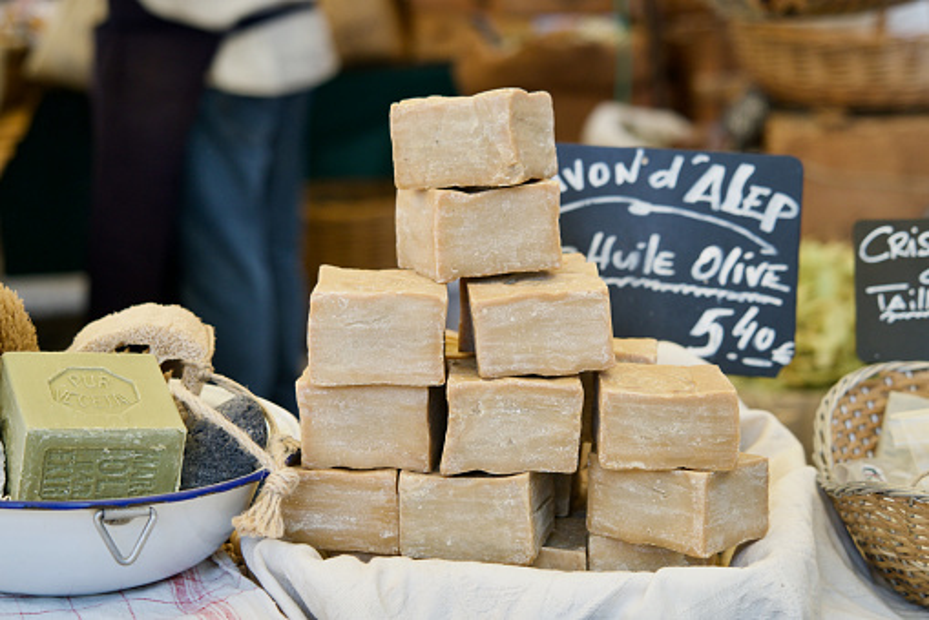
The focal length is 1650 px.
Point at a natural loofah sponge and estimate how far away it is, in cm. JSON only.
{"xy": [156, 338], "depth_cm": 81.6}
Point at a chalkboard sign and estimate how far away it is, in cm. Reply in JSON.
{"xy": [690, 247], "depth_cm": 98.7}
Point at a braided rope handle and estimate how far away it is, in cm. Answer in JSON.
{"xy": [267, 458], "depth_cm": 77.7}
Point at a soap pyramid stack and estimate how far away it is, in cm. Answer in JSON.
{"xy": [480, 389], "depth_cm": 79.5}
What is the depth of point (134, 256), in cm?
144.1
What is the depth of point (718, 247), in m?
0.983
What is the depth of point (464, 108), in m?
0.810
